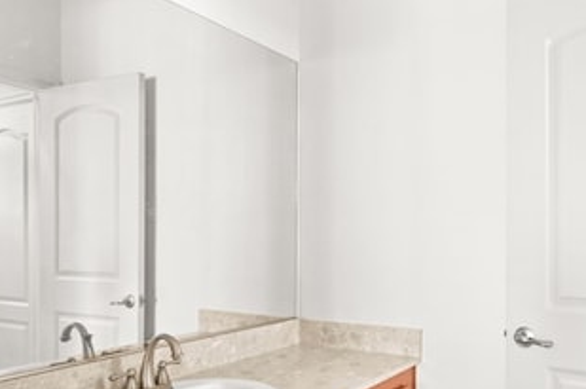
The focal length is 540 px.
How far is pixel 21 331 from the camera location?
4.60 feet

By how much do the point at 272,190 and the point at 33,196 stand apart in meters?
0.95

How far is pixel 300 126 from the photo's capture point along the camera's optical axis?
2.35 metres

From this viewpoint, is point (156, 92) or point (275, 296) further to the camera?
point (275, 296)

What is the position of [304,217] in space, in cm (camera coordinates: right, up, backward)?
(6, -10, -230)

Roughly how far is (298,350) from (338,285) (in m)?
0.30

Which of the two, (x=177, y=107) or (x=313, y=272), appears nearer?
(x=177, y=107)

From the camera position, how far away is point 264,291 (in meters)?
2.13

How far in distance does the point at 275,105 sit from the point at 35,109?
981mm

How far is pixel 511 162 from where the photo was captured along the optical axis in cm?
175

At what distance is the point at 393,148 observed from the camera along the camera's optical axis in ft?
6.79

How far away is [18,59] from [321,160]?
115cm

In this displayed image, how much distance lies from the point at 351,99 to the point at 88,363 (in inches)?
52.8

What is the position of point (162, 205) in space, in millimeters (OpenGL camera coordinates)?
(-402, -42, -1794)

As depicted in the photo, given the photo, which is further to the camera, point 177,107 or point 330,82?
point 330,82

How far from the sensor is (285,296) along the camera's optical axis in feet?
7.29

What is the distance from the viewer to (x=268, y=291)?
2147 mm

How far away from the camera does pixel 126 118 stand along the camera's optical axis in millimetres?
1706

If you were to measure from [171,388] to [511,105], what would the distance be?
54.4 inches

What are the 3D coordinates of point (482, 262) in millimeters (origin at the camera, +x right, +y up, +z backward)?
(676, -242, -1837)

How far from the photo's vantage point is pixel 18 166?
143cm
